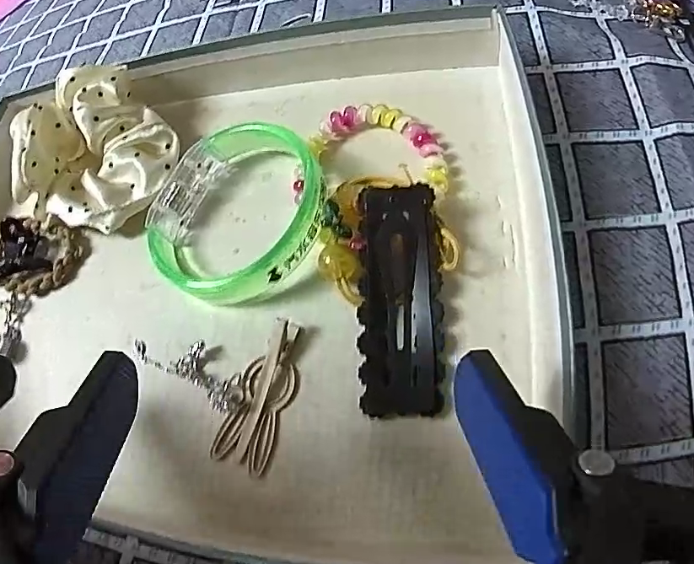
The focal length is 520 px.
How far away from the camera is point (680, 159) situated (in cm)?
18.4

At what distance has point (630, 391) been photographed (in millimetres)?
156

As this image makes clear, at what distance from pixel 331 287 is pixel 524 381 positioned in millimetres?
77

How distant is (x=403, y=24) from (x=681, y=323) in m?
0.169

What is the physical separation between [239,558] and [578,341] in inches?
5.05

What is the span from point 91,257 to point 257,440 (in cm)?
12.1

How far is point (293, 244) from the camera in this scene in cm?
18.0

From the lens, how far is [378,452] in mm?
166

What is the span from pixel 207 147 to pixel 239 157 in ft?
0.065

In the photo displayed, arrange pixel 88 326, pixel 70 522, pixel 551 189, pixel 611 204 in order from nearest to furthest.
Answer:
pixel 70 522
pixel 551 189
pixel 611 204
pixel 88 326

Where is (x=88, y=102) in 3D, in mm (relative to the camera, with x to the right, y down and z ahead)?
(-124, -85, 217)

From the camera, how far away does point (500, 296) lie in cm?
17.9

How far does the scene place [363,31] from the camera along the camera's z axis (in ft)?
0.701

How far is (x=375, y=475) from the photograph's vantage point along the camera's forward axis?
16.3 centimetres

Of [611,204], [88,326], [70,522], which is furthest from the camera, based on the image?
[88,326]

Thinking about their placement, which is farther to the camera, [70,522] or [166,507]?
[166,507]

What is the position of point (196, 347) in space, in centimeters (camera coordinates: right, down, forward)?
(-5.8, 2.6, 19.3)

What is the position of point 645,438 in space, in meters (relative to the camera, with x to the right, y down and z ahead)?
(0.101, 0.054, 0.148)

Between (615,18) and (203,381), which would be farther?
(615,18)

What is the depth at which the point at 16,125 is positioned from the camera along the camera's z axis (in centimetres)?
21.0

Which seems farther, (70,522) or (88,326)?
(88,326)

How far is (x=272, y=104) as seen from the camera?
0.241 metres

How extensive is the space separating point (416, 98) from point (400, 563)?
0.620ft
